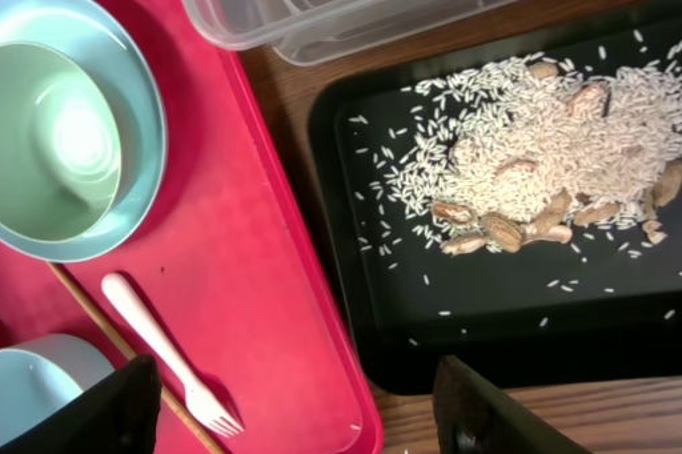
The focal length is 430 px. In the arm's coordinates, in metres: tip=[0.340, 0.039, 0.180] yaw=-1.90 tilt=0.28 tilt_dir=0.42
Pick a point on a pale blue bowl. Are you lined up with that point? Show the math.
Pale blue bowl: pixel (20, 11)
Going straight down, the gripper lands at: (353, 207)
Error right in the picture ≈ -0.215 m
Error up in the picture ≈ 0.122 m
Picture right, in the arm's axes = (cos(yaw), sin(yaw)) = (cos(-1.90), sin(-1.90)) = (-0.323, -0.946)
Picture up, in the arm's axes = (-sin(yaw), cos(yaw)) = (0.946, -0.323)
Move = error right × picture right + error up × picture up = -0.215 × (-0.323, -0.946) + 0.122 × (0.946, -0.323) = (0.185, 0.164) m
Target = tip + move = (0.340, 0.039) + (0.185, 0.164) = (0.525, 0.203) m
Distance to move = √(0.185² + 0.164²) = 0.247 m
Lined up (within 0.02 m)? 0.247 ≥ 0.02, so no
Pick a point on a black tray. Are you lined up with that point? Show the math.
Black tray: pixel (609, 338)
Going straight down, the gripper lands at: (353, 207)
Error right in the picture ≈ 0.156 m
Error up in the picture ≈ -0.073 m
Picture right, in the arm's axes = (cos(yaw), sin(yaw)) = (cos(-1.90), sin(-1.90)) = (-0.323, -0.946)
Picture up, in the arm's axes = (-sin(yaw), cos(yaw)) = (0.946, -0.323)
Move = error right × picture right + error up × picture up = 0.156 × (-0.323, -0.946) + (-0.073) × (0.946, -0.323) = (-0.119, -0.124) m
Target = tip + move = (0.340, 0.039) + (-0.119, -0.124) = (0.221, -0.085) m
Distance to move = √((-0.119)² + (-0.124)²) = 0.172 m
Lined up (within 0.02 m)? 0.172 ≥ 0.02, so no
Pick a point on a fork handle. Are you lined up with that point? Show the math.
Fork handle: pixel (120, 293)
Going straight down, the gripper lands at: (353, 207)
Error right in the picture ≈ -0.169 m
Error up in the picture ≈ -0.072 m
Picture right, in the arm's axes = (cos(yaw), sin(yaw)) = (cos(-1.90), sin(-1.90)) = (-0.323, -0.946)
Picture up, in the arm's axes = (-sin(yaw), cos(yaw)) = (0.946, -0.323)
Move = error right × picture right + error up × picture up = -0.169 × (-0.323, -0.946) + (-0.072) × (0.946, -0.323) = (-0.014, 0.183) m
Target = tip + move = (0.340, 0.039) + (-0.014, 0.183) = (0.326, 0.222) m
Distance to move = √((-0.014)² + 0.183²) = 0.184 m
Lined up (within 0.02 m)? 0.184 ≥ 0.02, so no
